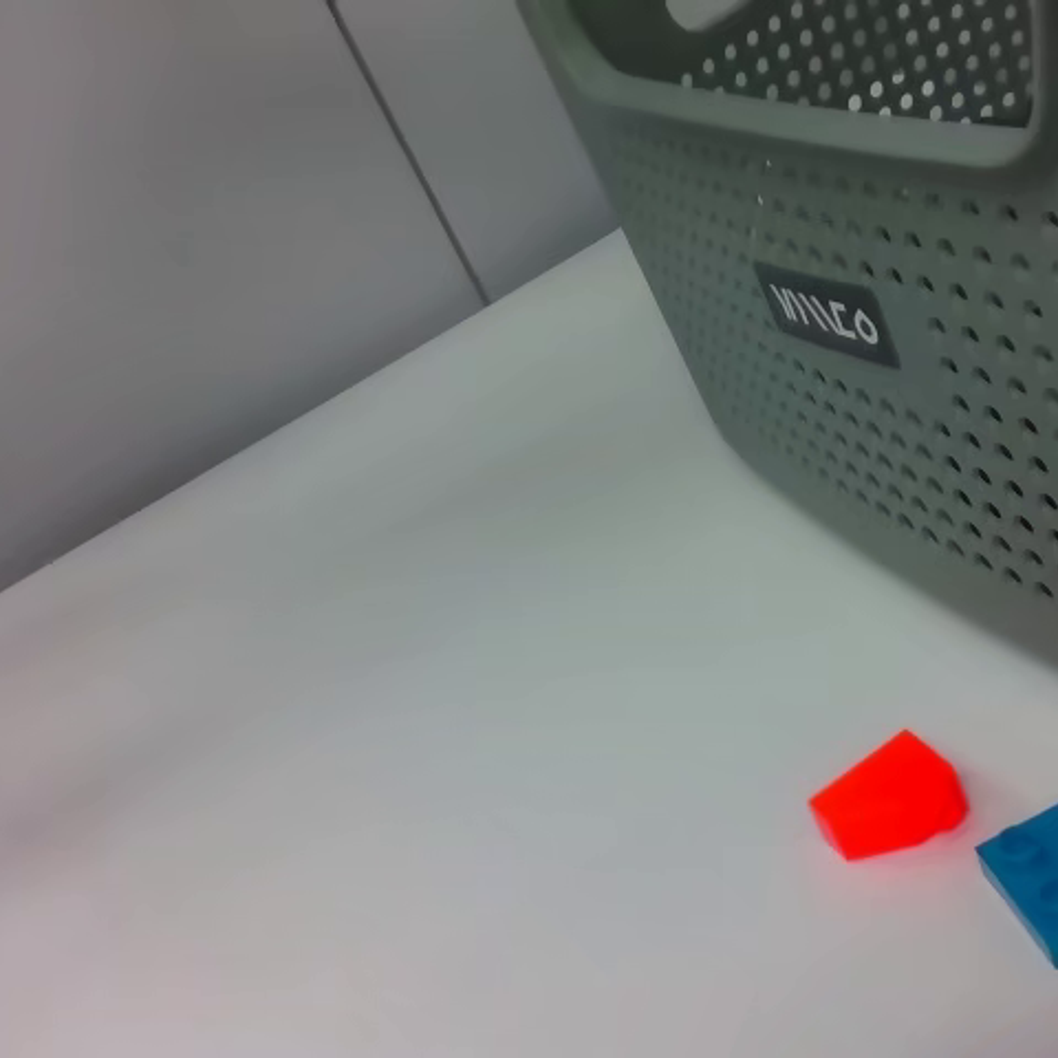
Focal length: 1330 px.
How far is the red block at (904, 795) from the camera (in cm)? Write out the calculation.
True span ~ 3.3 cm
Edge pixels: (835, 847), (948, 763)
Span in pixels = sqrt((948 - 835)**2 + (847 - 763)**2) = 141 px
Distance = focal length * true span / span in pixels = 1330 * 3.3 / 141 = 31.1 cm
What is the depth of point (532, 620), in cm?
45.8
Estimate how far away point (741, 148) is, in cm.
30.6
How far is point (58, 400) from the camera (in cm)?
67.4
